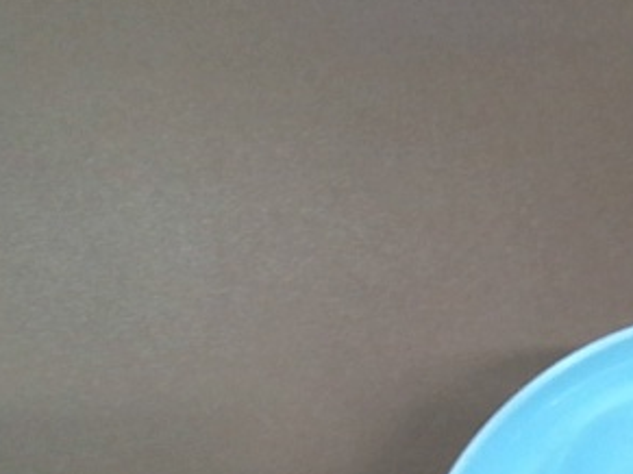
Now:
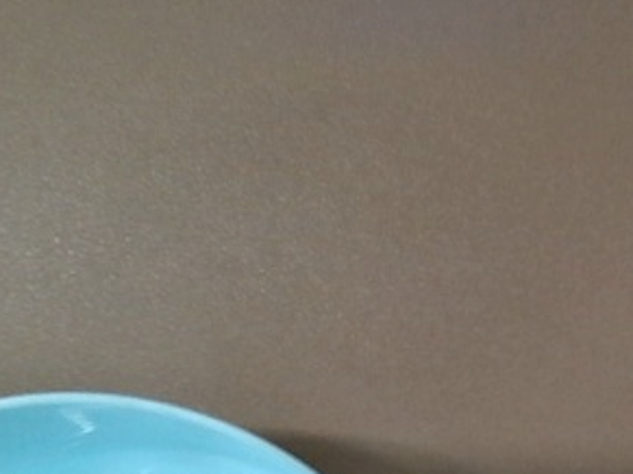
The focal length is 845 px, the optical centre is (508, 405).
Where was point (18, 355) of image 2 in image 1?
[501, 311]
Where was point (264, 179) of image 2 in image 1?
out of view
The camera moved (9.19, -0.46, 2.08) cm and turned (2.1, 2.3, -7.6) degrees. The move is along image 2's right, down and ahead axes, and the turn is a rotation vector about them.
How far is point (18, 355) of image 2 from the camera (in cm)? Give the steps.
Same point in image 1: (501, 311)
Lens distortion: small
With the camera's turn undone = (501, 311) rotated by (-2.1, -2.3, 7.6) degrees = (478, 340)
Parallax in x = 478 − 18 = 460 px
Pixels from centre = 478 − 508 = -30 px
Depth = (focal length × move right − pixels from centre × move ahead) / parallax = (845 × 9.19 − (-30) × 2.08) / 460 = (7765.55 − (-62.4)) / 460 = 7827.95 / 460 = 17.0 cm
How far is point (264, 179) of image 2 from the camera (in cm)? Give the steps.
Same point in image 1: out of view, so can't triangulate
Depth by eye ≈ 16.8 cm
